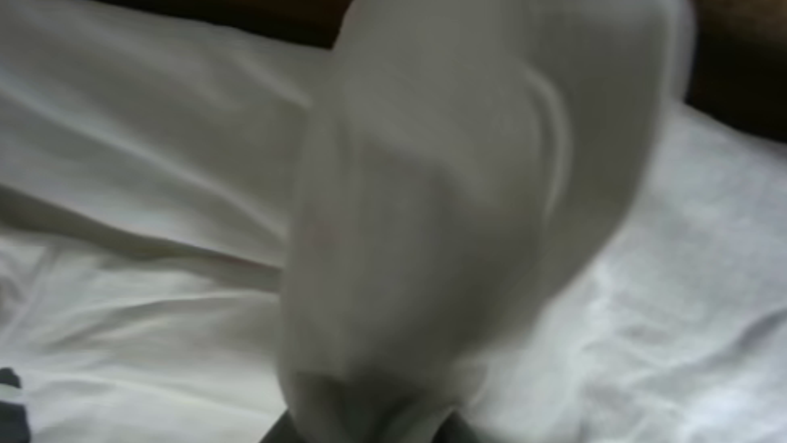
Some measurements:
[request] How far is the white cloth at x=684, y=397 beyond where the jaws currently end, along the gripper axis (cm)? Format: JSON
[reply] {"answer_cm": 4.3}
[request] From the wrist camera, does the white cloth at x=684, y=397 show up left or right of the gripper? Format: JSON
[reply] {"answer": "right"}
